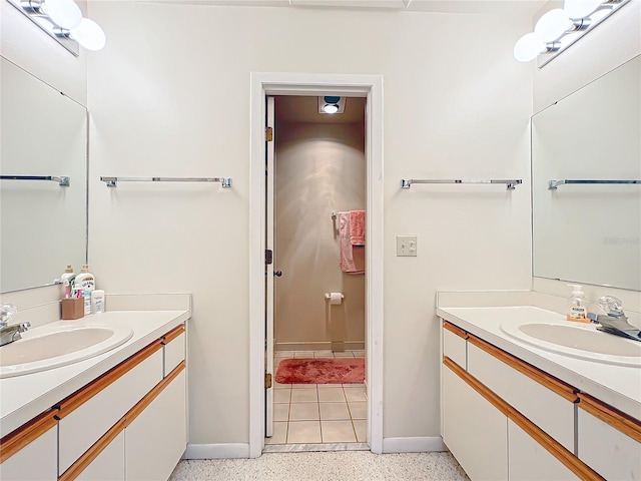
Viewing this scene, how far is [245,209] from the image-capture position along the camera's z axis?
1.77 meters

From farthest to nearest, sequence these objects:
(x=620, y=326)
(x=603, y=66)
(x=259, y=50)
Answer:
(x=259, y=50) > (x=603, y=66) > (x=620, y=326)

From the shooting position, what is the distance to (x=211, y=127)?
5.79 ft

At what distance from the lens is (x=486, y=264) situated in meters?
1.84

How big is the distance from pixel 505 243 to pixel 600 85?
810mm

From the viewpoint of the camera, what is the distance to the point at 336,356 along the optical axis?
3.31 metres

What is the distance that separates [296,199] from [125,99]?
5.95ft

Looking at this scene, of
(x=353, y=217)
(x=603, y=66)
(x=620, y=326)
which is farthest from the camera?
(x=353, y=217)

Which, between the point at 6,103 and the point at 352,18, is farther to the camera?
the point at 352,18

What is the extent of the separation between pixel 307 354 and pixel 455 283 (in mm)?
1981

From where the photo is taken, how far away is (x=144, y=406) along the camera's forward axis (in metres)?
1.28

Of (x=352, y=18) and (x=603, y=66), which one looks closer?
(x=603, y=66)

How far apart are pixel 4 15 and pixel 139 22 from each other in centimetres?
59

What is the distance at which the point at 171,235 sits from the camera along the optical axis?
69.0 inches

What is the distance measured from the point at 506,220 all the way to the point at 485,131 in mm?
501

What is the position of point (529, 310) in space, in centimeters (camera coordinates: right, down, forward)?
(107, 36, 172)

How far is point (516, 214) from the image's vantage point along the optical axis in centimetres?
184

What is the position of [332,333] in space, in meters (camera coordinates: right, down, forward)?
(0.12, 0.94, 3.42)

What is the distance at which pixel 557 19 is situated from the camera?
1504 millimetres

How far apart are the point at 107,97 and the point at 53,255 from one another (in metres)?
0.84

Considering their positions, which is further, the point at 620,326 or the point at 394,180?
the point at 394,180

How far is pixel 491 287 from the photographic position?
1831mm

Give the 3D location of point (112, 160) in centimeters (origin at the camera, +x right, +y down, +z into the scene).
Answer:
(-107, -41, 173)
